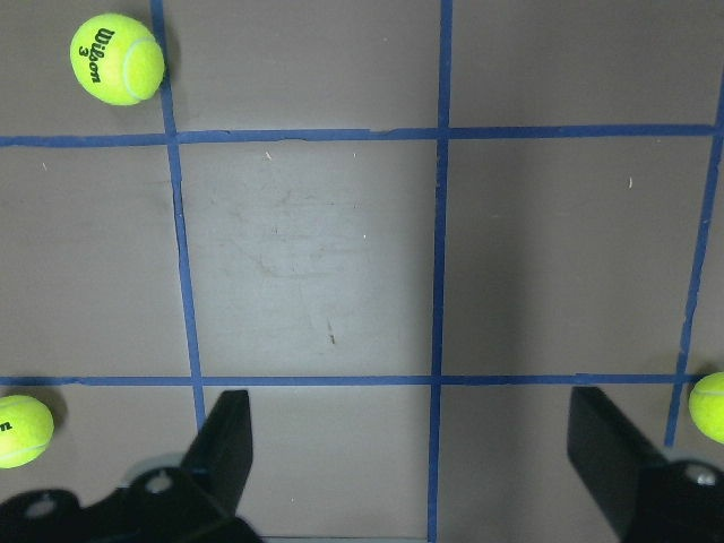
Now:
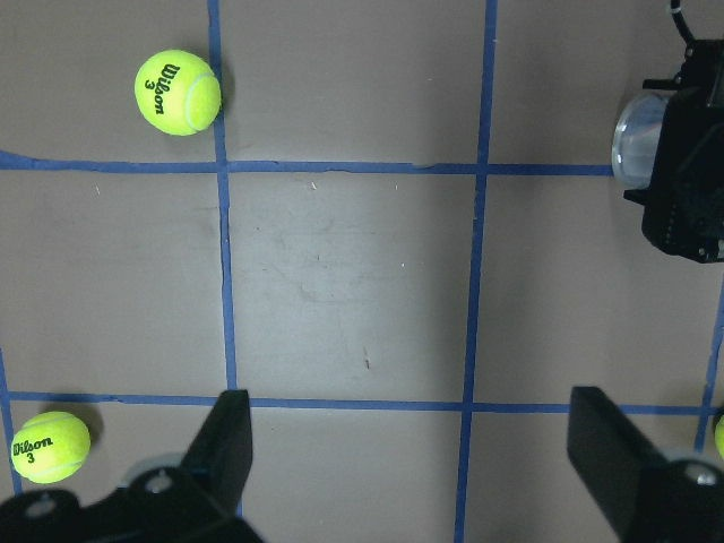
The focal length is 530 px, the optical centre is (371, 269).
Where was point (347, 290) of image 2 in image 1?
[308, 263]
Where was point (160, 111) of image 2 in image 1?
[96, 79]
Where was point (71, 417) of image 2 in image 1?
[33, 401]
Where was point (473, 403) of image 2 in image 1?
[441, 375]
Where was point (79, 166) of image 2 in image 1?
[23, 142]
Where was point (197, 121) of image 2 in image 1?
[137, 89]
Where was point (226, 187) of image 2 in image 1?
[177, 159]
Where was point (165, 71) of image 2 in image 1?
[99, 36]
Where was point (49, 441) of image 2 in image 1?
[8, 426]
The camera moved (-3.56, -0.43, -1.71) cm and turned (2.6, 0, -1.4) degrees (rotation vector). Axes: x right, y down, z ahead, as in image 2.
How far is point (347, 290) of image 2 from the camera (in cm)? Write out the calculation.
In image 1: (308, 263)
Lens distortion: small
Corrected for the turn = (308, 263) rotated by (-2.6, 0, 1.4) degrees = (308, 286)
Disparity in x = 308 - 347 = -39 px
Pixels from centre = 308 - 371 = -63 px
Depth = (focal length * move right - pixels from centre * move ahead) / disparity = (530 * (-3.56) - (-63) * (-1.71)) / (-39) = (-1886.8 - 107.73) / (-39) = -1994.53 / (-39) = 51.1 cm
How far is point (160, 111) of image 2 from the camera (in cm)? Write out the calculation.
In image 1: (96, 79)
Lens distortion: small
Corrected for the turn = (96, 79) rotated by (-2.6, 0, 1.4) degrees = (105, 99)
Disparity in x = 105 - 160 = -55 px
Pixels from centre = 105 - 371 = -266 px
Depth = (focal length * move right - pixels from centre * move ahead) / disparity = (530 * (-3.56) - (-266) * (-1.71)) / (-55) = (-1886.8 - 454.86) / (-55) = -2341.66 / (-55) = 42.6 cm
